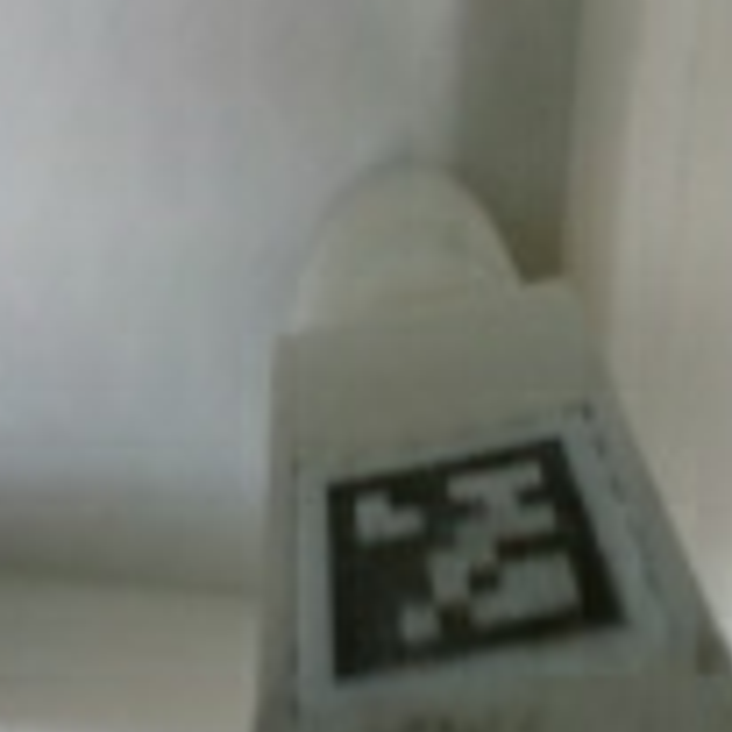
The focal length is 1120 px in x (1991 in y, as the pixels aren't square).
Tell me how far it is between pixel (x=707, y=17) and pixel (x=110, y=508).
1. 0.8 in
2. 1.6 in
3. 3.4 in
3
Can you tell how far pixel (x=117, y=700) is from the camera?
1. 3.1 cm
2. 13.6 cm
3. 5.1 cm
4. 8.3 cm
2
